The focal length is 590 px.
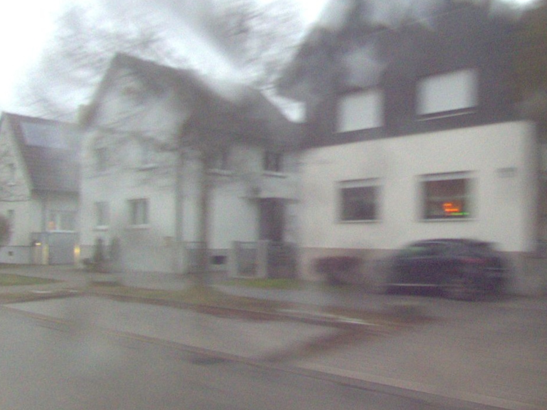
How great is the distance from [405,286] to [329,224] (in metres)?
5.24

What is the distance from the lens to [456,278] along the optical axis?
522 inches

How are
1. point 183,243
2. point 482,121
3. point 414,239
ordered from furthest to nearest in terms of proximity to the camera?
point 183,243 → point 414,239 → point 482,121

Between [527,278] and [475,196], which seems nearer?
[527,278]

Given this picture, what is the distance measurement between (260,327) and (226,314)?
138cm

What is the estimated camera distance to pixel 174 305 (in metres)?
13.7

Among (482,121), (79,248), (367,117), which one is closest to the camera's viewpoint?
(482,121)

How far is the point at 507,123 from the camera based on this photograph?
1473cm

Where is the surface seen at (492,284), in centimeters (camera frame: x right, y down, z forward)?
(504, 177, 1291)

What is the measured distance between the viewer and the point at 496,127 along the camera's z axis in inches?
589

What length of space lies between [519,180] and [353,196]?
598cm

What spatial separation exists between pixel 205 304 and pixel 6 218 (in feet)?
96.9

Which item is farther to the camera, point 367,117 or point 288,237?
point 288,237

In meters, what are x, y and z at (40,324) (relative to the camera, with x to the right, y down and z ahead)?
(-4.84, 2.44, 12.88)

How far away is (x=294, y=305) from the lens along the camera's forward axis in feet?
45.2

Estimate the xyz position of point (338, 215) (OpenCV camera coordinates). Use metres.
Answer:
(2.16, 0.34, 19.03)

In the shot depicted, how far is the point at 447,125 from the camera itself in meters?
16.1

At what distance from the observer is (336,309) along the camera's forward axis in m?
12.8

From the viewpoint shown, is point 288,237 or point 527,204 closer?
point 527,204

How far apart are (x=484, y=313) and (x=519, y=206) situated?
4101mm

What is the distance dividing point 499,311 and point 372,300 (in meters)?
3.63

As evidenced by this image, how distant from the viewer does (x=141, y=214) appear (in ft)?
92.1

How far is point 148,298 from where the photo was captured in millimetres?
15868
